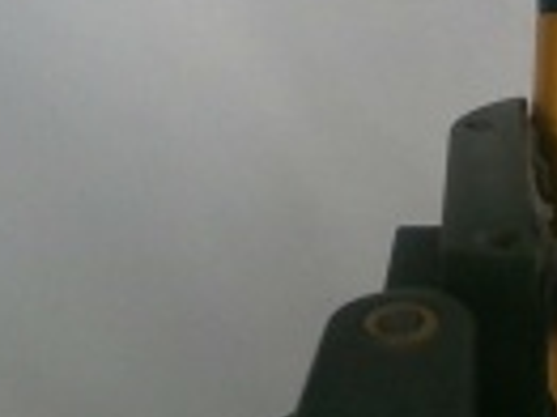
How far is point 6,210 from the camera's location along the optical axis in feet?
0.674

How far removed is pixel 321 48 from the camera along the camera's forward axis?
193 mm

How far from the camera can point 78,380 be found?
7.95 inches

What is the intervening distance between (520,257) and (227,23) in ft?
0.444

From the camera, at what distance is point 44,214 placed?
0.204 metres

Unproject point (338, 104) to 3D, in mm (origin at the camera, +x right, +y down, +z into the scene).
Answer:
(13, -21, 192)

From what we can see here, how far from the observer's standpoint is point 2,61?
206 millimetres

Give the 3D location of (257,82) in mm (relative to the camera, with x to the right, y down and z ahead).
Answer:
(-4, -26, 195)

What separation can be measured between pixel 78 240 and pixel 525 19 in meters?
0.101

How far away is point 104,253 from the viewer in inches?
7.93

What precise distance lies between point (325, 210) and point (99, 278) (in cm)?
4.7

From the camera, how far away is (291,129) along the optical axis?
19.4cm

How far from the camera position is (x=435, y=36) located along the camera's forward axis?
0.616 feet

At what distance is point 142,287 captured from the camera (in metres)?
0.200

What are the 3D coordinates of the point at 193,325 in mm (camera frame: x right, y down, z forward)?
(-16, 23, 197)

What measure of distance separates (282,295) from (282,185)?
2.2 centimetres

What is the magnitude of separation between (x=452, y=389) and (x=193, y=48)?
0.145 metres
